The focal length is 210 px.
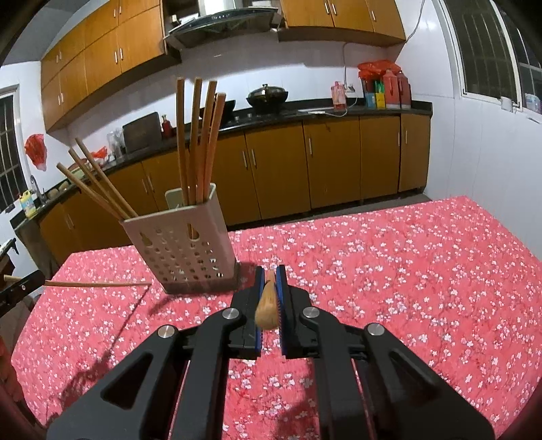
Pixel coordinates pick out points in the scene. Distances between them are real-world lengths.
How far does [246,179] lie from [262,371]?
129.0 centimetres

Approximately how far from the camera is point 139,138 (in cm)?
156.8

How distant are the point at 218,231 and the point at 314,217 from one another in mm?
1364

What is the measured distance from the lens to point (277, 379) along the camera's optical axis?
0.167m

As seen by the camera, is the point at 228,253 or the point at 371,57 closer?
the point at 228,253

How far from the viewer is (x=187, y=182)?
19.7cm

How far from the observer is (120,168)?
1.217 m

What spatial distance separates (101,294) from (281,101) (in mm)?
1528

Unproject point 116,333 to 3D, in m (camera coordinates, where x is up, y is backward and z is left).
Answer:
(-0.175, -0.219, 0.237)

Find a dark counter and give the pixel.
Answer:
[305,113]

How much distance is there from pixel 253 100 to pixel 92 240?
1794mm

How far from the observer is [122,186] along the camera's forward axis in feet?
4.210

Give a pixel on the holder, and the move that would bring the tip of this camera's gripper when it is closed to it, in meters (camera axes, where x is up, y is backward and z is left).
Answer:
(183,244), offset (0.007, -0.112, 0.109)

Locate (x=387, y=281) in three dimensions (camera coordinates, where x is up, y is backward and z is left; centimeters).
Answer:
(-8.6, -25.1, -16.3)

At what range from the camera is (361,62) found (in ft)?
4.726

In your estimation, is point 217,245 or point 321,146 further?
point 321,146

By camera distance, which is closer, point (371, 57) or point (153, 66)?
point (153, 66)

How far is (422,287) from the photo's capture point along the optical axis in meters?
0.223

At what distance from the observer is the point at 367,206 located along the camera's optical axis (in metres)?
1.556
